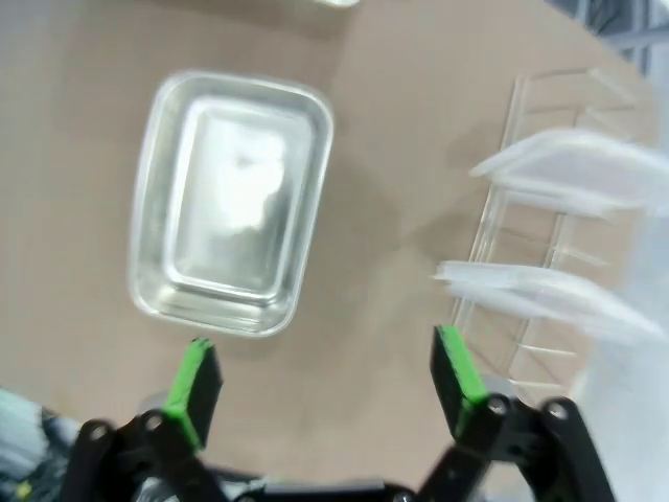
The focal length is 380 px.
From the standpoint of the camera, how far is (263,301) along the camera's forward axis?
1.069ft

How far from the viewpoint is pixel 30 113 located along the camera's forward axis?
0.920 feet

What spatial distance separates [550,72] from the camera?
30.8cm

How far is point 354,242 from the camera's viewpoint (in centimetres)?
32.2

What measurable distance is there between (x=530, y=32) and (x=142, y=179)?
39.3cm

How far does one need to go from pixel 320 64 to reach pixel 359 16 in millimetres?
60

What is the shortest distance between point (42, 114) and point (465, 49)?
16.58 inches

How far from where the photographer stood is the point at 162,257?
31.4 cm

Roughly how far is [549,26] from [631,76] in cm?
12.8

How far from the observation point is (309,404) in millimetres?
347

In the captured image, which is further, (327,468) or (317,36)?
(327,468)

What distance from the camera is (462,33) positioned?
0.979 ft

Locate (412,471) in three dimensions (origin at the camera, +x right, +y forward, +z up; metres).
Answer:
(0.081, 0.370, -0.238)

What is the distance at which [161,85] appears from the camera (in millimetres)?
291

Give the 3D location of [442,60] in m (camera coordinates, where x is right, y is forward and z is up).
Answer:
(0.093, 0.301, 0.176)

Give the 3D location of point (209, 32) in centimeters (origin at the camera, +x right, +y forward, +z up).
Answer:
(-11.6, 28.5, 20.0)

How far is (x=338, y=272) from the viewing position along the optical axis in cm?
32.6

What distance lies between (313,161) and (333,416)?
24.0cm

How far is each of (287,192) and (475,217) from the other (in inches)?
6.54
